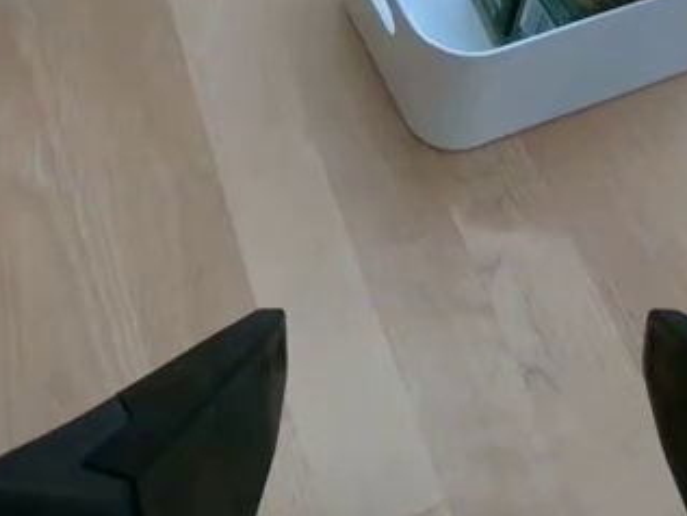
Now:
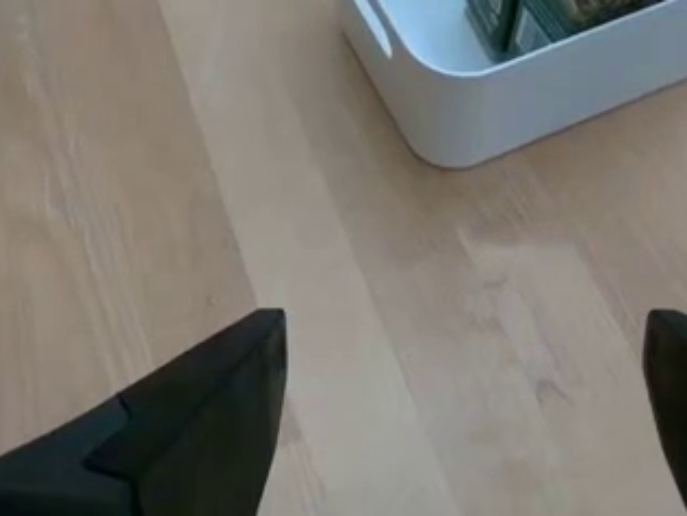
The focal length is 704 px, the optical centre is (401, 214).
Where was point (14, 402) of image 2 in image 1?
out of view
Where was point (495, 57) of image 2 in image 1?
[497, 39]
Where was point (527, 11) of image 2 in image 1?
out of view
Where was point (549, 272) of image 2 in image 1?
[542, 258]
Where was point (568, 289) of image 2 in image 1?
[561, 276]
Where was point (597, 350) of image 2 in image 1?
[587, 338]
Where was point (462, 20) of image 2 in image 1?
[466, 1]
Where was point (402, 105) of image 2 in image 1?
[402, 83]
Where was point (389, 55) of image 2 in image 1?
[391, 32]
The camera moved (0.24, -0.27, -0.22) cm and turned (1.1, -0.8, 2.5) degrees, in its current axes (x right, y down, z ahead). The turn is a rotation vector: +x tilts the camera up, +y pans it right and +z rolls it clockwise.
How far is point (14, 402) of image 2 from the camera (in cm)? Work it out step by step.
Same point in image 1: out of view, so can't triangulate
Depth by eye ≈ 27.9 cm
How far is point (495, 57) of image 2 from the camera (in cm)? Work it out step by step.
Same point in image 1: (497, 39)
Lens distortion: small
Without the rotation = (497, 39) rotated by (-1.1, 0.8, -2.5) degrees = (499, 49)
Shift in y = 49 - 57 = -8 px, too small to triangulate
Depth by eye ≈ 35.3 cm
